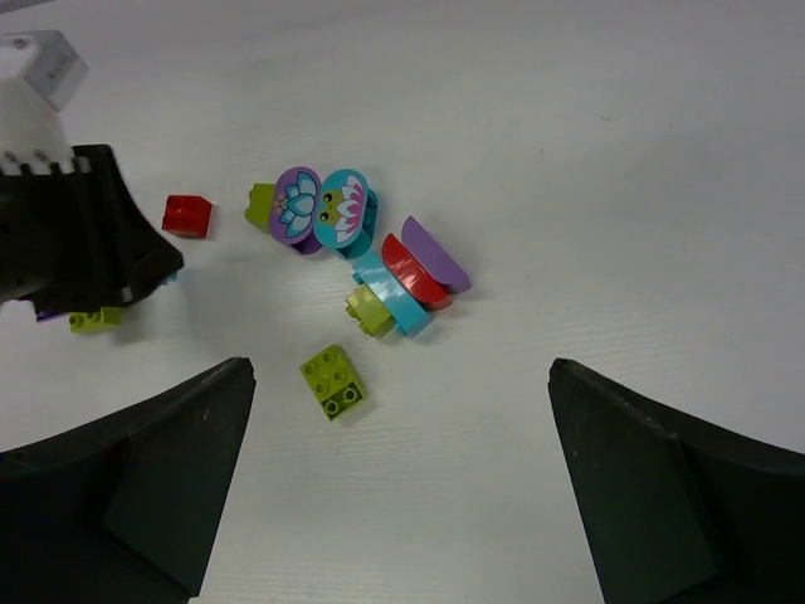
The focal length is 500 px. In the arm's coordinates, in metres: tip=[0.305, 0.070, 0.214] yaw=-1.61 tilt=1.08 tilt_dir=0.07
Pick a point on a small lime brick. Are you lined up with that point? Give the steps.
Small lime brick: pixel (336, 386)
Where the gripper would land if lowered vertically: (463, 390)
Offset right in the image ≈ -0.088 m
Offset up in the image ≈ 0.004 m
Image right, in the arm's axes = (cos(yaw), sin(yaw)) = (cos(-1.61), sin(-1.61)) = (-0.039, -0.999)
Image up, in the arm's axes = (-sin(yaw), cos(yaw)) = (0.999, -0.039)
Move = offset right × image right + offset up × image up = -0.088 × (-0.039, -0.999) + 0.004 × (0.999, -0.039) = (0.007, 0.088) m
Target = tip + move = (0.305, 0.070) + (0.007, 0.088) = (0.312, 0.158) m
Length of the move = √(0.007² + 0.088²) = 0.088 m
Lined up (within 0.02 m)? 0.088 ≥ 0.02, so no
